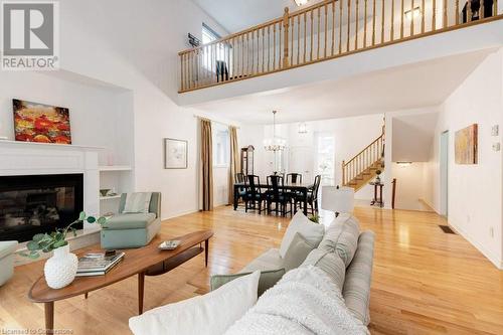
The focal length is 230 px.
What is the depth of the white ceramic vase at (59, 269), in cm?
153.8
